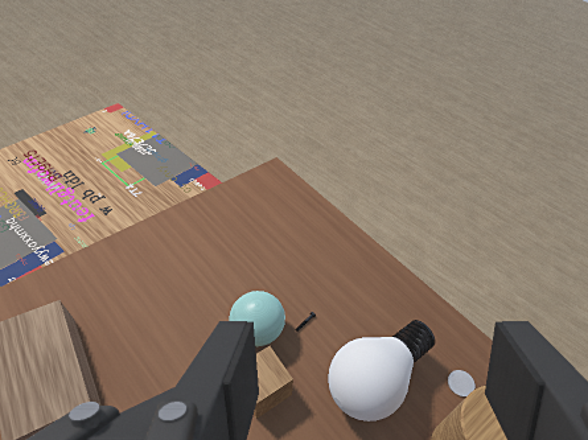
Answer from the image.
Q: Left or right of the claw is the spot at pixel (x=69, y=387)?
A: Left
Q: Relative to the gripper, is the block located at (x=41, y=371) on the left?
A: Yes
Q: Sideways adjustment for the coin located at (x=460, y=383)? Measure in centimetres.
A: Right: 8.8 cm
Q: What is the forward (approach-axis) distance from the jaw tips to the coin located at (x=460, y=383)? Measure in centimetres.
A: About 18.3 cm
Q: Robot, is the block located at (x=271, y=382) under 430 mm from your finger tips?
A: Yes
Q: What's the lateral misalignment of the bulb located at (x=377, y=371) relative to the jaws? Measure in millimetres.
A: Right: 16 mm
